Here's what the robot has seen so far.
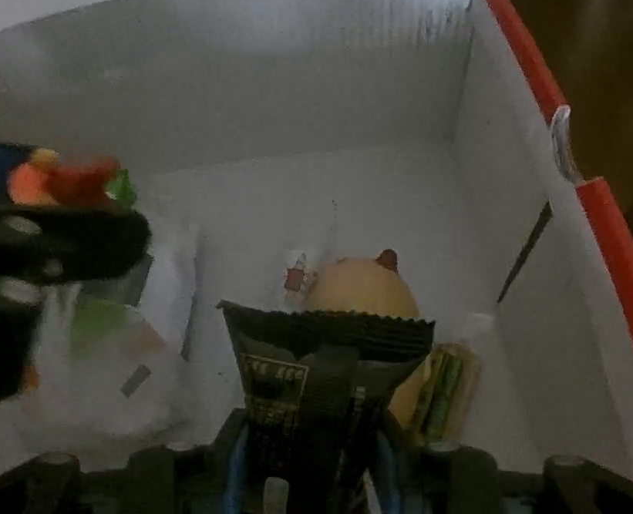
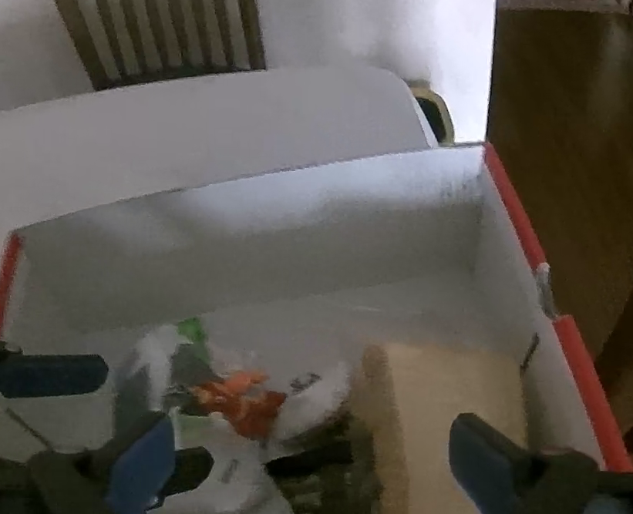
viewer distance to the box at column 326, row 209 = 31.6 cm.
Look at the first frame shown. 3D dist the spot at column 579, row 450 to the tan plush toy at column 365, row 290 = 9.2 cm.
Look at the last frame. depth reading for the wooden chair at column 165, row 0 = 109.6 cm.
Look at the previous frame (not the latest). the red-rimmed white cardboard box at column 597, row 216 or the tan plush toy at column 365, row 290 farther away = The tan plush toy.
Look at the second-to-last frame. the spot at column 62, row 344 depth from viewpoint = 19.1 cm.
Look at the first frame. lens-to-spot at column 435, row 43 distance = 23.7 cm.
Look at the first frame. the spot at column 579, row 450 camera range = 16.1 cm.
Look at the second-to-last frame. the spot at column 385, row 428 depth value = 11.9 cm.
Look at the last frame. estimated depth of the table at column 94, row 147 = 51.3 cm.
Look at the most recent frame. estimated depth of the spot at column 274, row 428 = 30.0 cm.
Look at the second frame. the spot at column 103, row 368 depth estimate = 22.9 cm.
